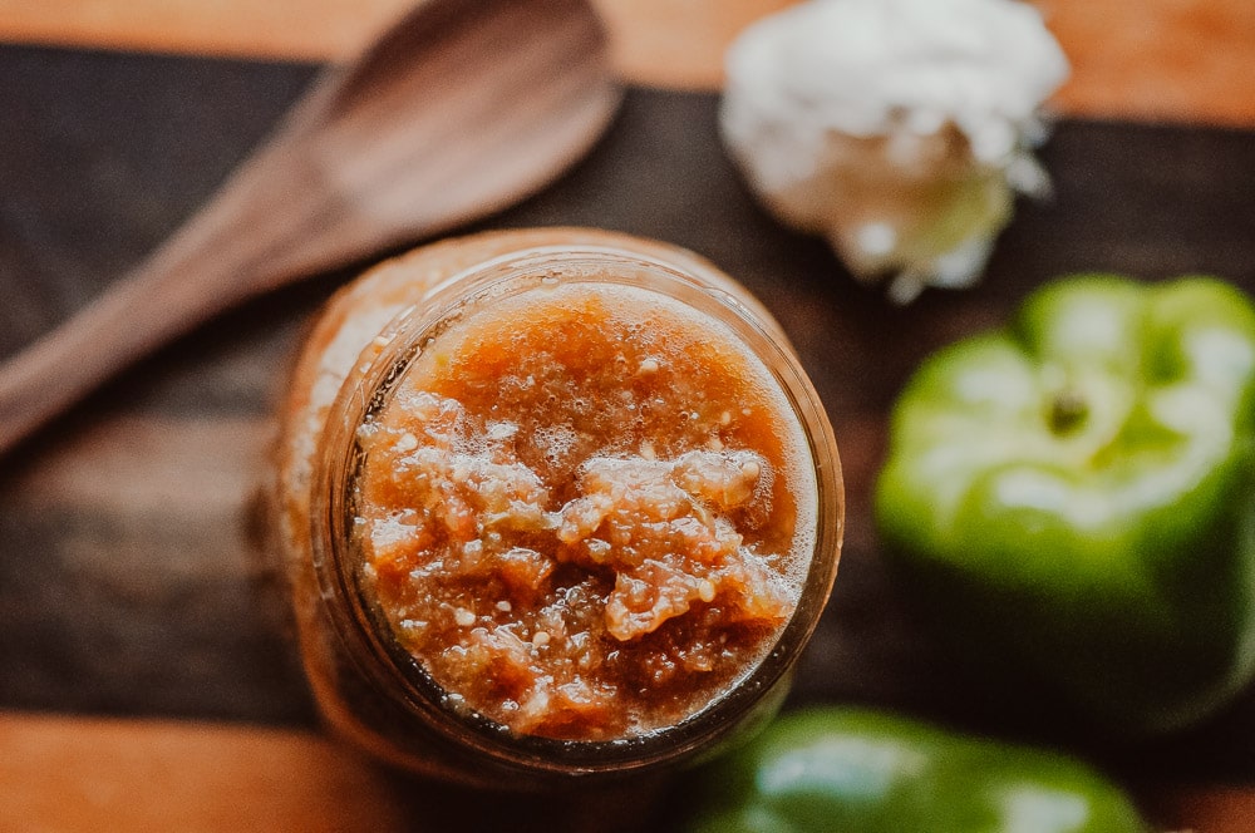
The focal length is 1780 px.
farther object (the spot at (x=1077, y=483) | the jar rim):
the spot at (x=1077, y=483)
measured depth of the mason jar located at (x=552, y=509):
26.2 centimetres
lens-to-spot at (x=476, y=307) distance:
26.7 centimetres
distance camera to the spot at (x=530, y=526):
25.9 centimetres
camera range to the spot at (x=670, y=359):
26.7 centimetres
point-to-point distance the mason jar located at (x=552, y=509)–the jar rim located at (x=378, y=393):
3.1 centimetres
